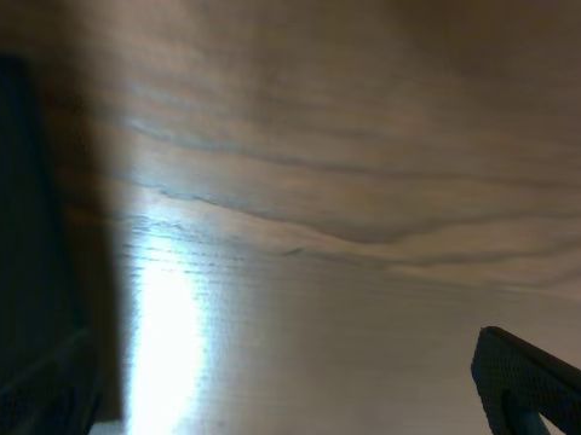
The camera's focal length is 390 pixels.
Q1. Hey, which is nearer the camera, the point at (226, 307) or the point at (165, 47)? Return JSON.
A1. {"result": "point at (165, 47)"}

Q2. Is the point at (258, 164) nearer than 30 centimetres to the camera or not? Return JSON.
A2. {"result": true}

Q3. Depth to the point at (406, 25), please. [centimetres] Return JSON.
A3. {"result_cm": 17.9}

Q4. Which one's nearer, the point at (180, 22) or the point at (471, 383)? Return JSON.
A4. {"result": "point at (180, 22)"}

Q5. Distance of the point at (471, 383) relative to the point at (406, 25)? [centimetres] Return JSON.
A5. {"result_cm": 22.5}

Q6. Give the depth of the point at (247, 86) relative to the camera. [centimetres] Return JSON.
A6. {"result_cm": 17.8}

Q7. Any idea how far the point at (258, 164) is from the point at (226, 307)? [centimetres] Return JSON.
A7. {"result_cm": 8.2}

